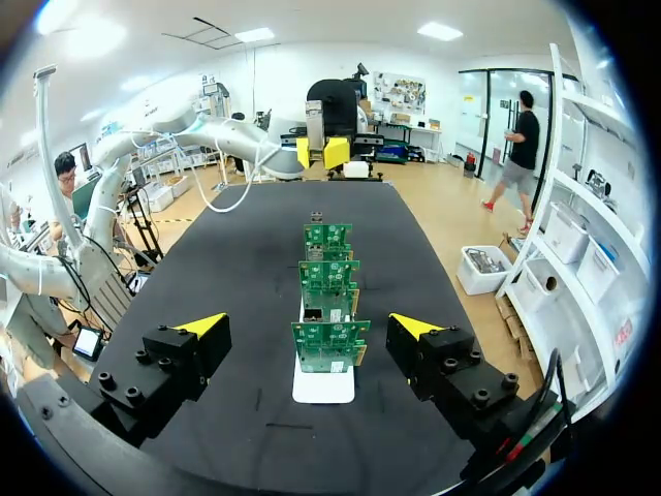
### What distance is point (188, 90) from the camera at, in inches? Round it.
127 in

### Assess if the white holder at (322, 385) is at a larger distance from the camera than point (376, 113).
no

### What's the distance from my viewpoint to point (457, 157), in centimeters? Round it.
372 cm

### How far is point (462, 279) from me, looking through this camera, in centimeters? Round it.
131 cm

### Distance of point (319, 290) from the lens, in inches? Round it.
10 in

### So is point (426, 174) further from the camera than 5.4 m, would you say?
no

